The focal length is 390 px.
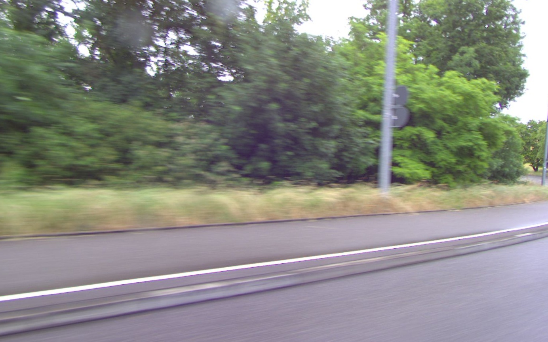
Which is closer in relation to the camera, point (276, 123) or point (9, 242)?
point (9, 242)

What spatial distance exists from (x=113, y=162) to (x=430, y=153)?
41.9 ft

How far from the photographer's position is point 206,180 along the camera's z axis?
36.8ft

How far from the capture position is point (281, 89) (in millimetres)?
11243

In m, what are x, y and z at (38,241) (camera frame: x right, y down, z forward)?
(-3.48, 1.00, 5.61)

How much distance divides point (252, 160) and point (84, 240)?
659 centimetres

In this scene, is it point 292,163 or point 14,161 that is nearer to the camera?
point 14,161

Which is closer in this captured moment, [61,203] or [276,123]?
[61,203]

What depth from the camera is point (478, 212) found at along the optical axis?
12898 millimetres

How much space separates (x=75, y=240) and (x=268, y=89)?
21.8 ft

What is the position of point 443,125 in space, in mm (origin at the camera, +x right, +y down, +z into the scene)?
(7416, -1903, 17487)

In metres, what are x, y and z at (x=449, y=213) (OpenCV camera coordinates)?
(5.40, 1.26, 12.26)

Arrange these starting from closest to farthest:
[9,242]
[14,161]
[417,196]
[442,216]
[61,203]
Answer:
1. [9,242]
2. [61,203]
3. [14,161]
4. [442,216]
5. [417,196]

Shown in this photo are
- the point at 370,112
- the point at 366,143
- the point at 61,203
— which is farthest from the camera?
the point at 370,112

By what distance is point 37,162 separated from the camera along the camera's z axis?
27.2ft

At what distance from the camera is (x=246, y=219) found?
8349mm

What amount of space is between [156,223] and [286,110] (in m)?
6.08

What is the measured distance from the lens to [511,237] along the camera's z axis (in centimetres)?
935

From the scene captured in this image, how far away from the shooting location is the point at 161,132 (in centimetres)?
1122

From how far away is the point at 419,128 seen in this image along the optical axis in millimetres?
15597

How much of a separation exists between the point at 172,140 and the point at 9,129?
4.05 m

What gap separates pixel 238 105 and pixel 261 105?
0.64m

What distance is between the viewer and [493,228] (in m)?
9.92
